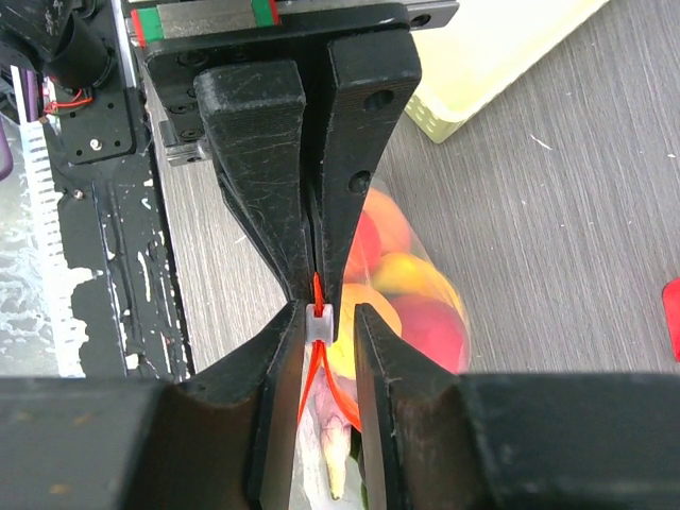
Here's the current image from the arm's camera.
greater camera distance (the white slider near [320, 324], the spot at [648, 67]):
the spot at [648, 67]
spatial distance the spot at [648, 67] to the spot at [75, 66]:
543 millimeters
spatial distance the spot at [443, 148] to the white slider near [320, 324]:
302 millimeters
